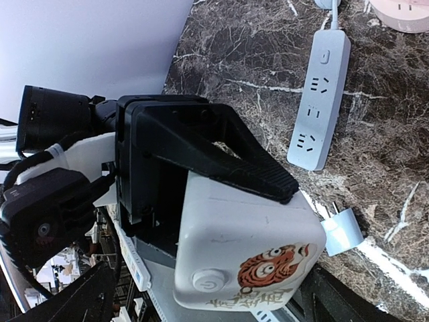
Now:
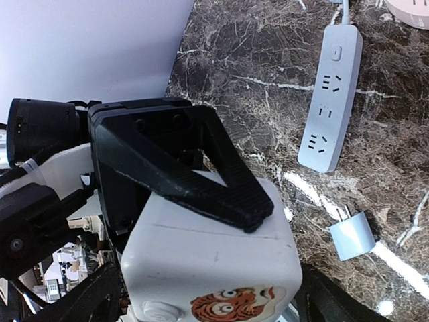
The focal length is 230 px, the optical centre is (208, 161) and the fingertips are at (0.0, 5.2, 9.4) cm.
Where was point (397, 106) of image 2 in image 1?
[383, 106]
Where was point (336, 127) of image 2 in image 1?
[324, 127]
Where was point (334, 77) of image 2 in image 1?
[322, 79]
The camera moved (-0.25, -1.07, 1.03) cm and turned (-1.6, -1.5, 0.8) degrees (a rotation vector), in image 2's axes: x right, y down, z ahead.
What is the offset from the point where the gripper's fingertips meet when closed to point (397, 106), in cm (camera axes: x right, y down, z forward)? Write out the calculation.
Match in image 1: (383, 106)
Lens distortion: too large to triangulate
Depth ≈ 17.9 cm
Right of the camera ≈ 19.8 cm
Down from the camera ≈ -5.8 cm
Offset = (right, down, depth) − fingertips = (19.8, -5.8, 17.9) − (0.0, 5.2, 9.4) = (19.8, -11.0, 8.5) cm
Between the fingers? no
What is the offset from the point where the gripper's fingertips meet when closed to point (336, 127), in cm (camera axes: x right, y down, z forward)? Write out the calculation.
Match in image 1: (324, 127)
Lens distortion: too large to triangulate
Depth ≈ 21.8 cm
Right of the camera ≈ 13.7 cm
Down from the camera ≈ -3.6 cm
Offset = (right, down, depth) − fingertips = (13.7, -3.6, 21.8) − (0.0, 5.2, 9.4) = (13.7, -8.8, 12.4) cm
Between the fingers? no
